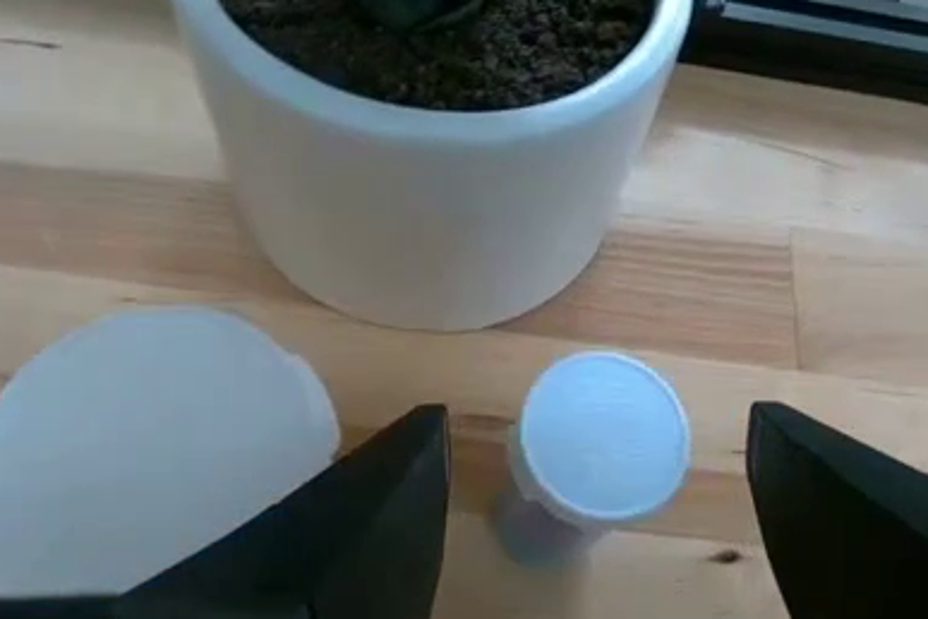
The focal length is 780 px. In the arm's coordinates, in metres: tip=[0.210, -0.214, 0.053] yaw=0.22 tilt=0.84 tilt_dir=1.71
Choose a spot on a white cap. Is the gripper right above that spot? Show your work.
White cap: at (161, 428)
Going straight down, the gripper lands at: (555, 527)
Gap right in the picture: about -0.059 m
Gap up in the picture: about -0.003 m
Picture right, in the arm's axes = (cos(yaw), sin(yaw)) = (cos(0.22), sin(0.22)) = (0.976, 0.218)
Picture up, in the arm's axes = (-sin(yaw), cos(yaw)) = (-0.218, 0.976)
Move = gap right * picture right + gap up * picture up = -0.059 * (0.976, 0.218) + (-0.003) * (-0.218, 0.976) = (-0.057, -0.016) m
Goal = tip + move = (0.210, -0.214) + (-0.057, -0.016) = (0.153, -0.230) m
Distance to move = sqrt((-0.057)^2 + (-0.016)^2) = 0.059 m
Lined up (within 0.02 m)? 0.059 >= 0.02, so no
